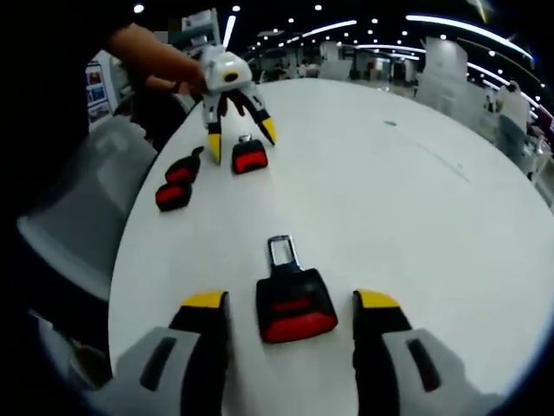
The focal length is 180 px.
Tell me how far into the scene point column 190, row 242 sits, measured from the camera. Report lengths in inches. Tell me briefly.
Approximately 7.2 in.
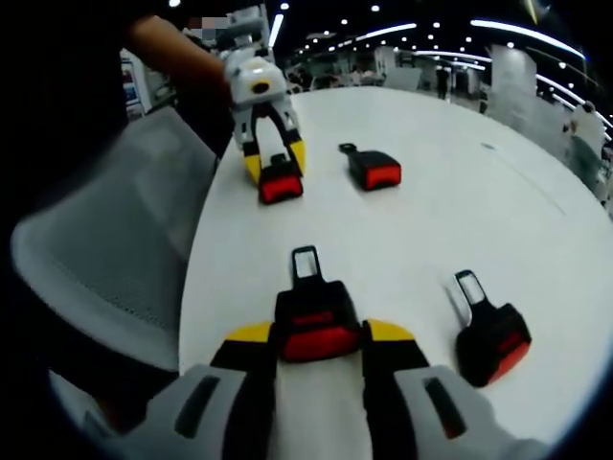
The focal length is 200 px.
Tell me how far into the scene point column 407, row 281 sits, measured from the camera. Report lengths in inches. Tell me briefly.
Approximately 5.7 in.
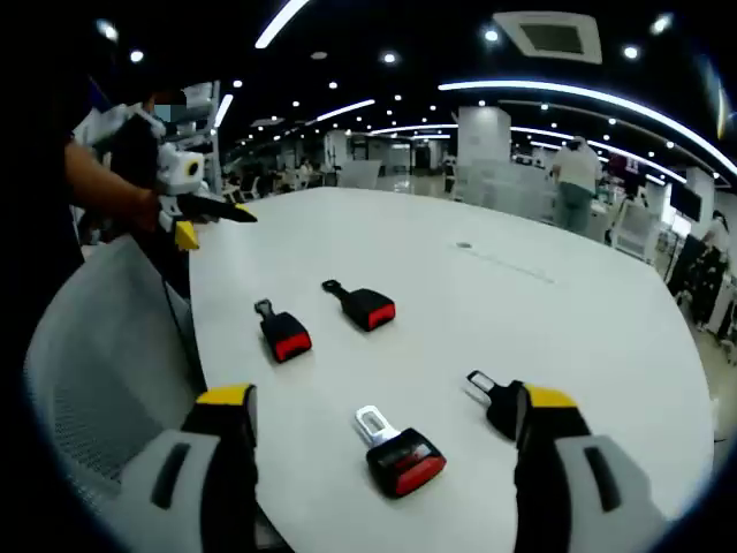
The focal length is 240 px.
Tell me how far into the scene point column 215, row 180 sits, measured from the camera. Report lengths in inches. Tell me briefly.
Approximately 65.3 in.
